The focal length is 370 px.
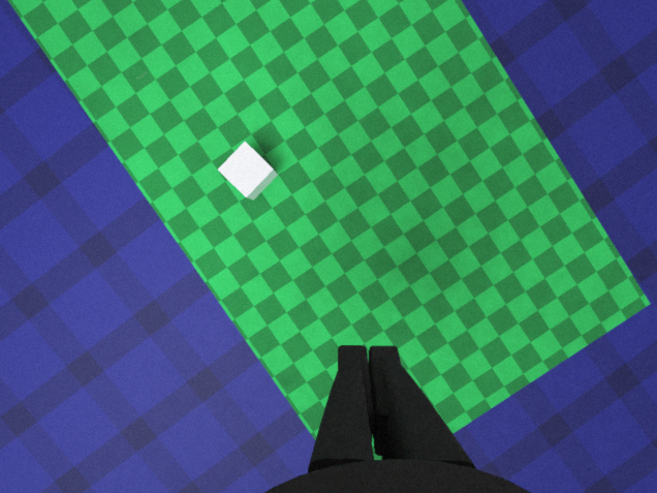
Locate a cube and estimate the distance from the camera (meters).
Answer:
(248, 172), 0.199 meters

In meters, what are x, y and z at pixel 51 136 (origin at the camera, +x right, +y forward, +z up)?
(-0.164, 0.218, 0.065)

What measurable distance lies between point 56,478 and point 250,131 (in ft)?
0.80

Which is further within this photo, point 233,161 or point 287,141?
point 287,141

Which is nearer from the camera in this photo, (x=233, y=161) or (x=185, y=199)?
(x=233, y=161)

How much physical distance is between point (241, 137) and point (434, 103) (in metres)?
0.12

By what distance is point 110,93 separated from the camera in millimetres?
217

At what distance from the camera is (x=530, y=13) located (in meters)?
0.22

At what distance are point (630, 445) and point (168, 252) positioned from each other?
1.025 feet

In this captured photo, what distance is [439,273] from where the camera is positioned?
0.739 feet

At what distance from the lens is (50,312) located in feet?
0.73

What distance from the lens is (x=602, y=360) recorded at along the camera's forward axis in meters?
0.23

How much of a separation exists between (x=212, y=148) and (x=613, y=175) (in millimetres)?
242

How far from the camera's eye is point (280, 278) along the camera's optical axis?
224mm

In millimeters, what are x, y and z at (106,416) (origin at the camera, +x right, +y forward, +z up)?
(-136, 227, -104)

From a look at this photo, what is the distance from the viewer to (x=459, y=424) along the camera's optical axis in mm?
230

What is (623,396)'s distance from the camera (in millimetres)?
231
